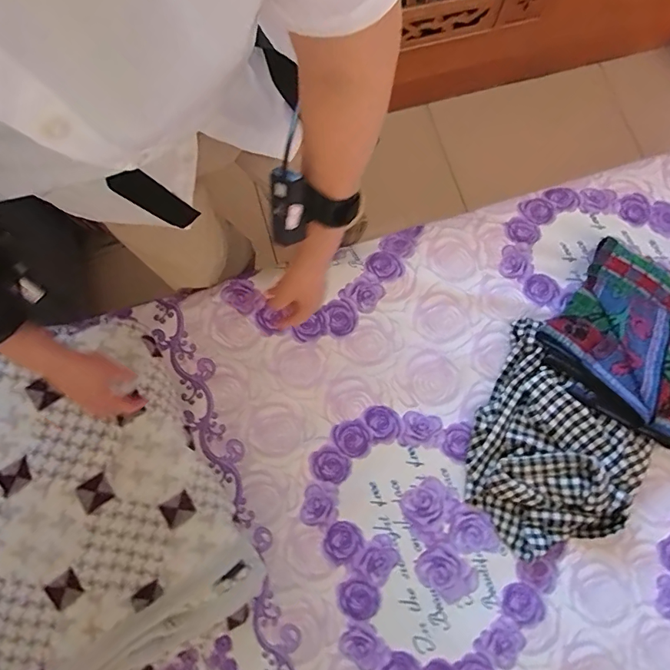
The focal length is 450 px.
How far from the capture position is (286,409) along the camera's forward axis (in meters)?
0.81

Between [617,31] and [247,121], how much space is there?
1.52 m

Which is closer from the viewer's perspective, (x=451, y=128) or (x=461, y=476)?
(x=461, y=476)

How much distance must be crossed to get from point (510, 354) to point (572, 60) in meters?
1.19

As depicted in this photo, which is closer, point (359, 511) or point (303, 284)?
point (303, 284)

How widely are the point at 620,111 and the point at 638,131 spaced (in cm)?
10.8

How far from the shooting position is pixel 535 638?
2.380ft

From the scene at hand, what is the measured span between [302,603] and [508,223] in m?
0.79

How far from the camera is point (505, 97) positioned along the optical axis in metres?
2.00

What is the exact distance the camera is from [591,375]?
0.74 meters

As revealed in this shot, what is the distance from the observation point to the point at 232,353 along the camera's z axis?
0.84 metres

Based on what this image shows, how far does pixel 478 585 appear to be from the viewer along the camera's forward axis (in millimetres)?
743

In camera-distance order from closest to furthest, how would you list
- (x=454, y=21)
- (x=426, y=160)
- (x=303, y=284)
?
(x=303, y=284) < (x=454, y=21) < (x=426, y=160)

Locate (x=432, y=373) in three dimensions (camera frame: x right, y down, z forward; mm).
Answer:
(180, 69, 818)

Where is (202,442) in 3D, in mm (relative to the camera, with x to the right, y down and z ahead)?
(-237, 193, 807)

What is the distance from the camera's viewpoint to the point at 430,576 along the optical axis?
74.7cm

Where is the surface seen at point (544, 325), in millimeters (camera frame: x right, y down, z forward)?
(372, -17, 790)

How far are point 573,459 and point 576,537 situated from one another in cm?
14.1

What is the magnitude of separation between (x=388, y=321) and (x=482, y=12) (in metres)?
0.92

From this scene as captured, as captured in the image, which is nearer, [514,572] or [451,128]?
[514,572]

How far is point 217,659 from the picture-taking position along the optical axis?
73.3cm

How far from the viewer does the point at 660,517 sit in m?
0.76

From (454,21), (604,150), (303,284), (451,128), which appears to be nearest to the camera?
(303,284)
